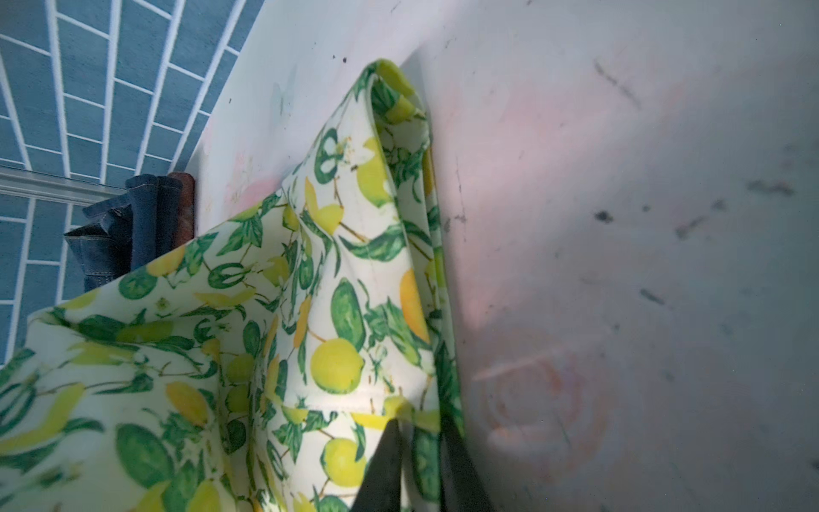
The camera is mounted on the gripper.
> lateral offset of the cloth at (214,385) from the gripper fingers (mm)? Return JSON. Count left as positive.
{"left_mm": 105}
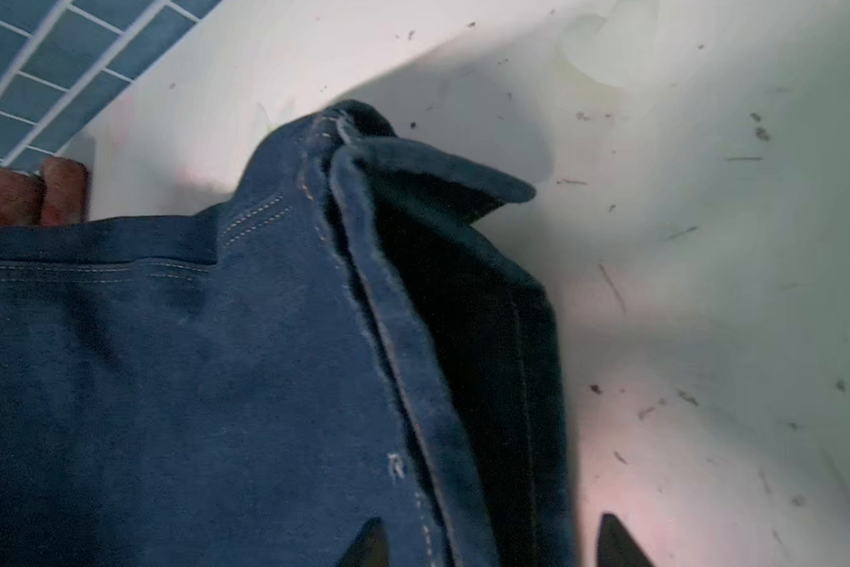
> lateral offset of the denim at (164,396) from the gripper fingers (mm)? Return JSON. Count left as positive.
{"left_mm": 148}
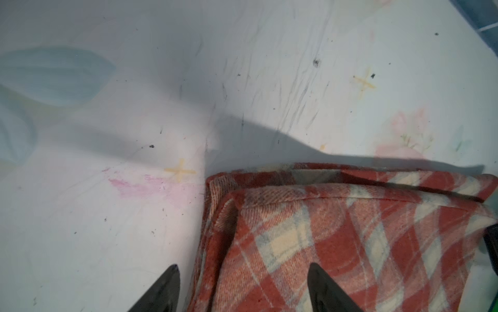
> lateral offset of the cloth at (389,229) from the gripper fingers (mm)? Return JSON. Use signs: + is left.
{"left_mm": -165}
